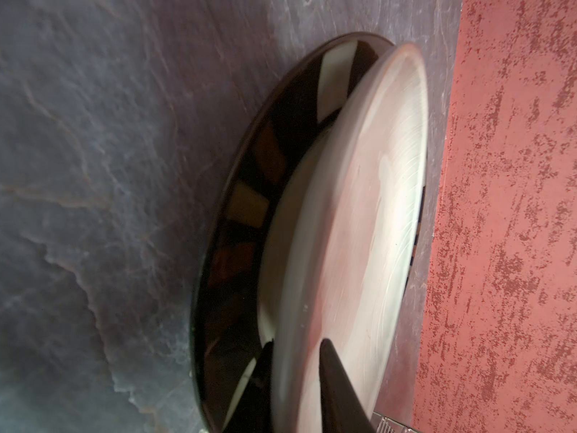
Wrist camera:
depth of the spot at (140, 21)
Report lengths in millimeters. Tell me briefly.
Along the camera's viewing axis, the spot at (140, 21) is 72 mm out.
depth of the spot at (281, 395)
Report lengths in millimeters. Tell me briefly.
Along the camera's viewing axis, the spot at (281, 395) is 64 mm out.
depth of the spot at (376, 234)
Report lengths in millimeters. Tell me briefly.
Along the camera's viewing axis, the spot at (376, 234) is 165 mm out.
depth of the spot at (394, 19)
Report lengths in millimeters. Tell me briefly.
Along the camera's viewing axis, the spot at (394, 19) is 173 mm out.
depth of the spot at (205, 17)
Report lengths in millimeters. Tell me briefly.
Along the camera's viewing axis, the spot at (205, 17) is 84 mm out.
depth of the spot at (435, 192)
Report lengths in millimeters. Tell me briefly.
Along the camera's viewing axis, the spot at (435, 192) is 352 mm out.
